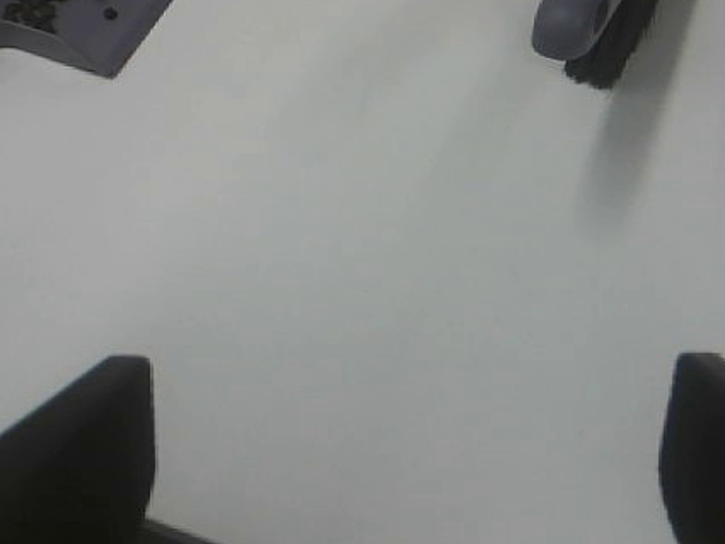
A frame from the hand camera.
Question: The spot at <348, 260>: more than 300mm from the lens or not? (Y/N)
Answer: Y

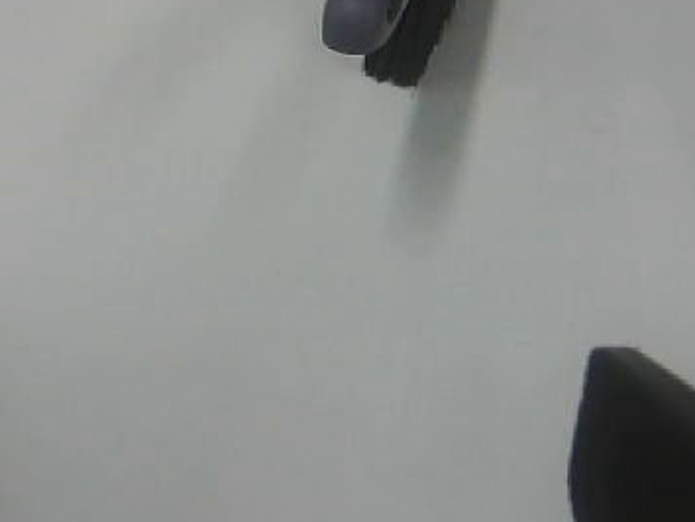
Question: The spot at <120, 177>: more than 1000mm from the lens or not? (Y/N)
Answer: N

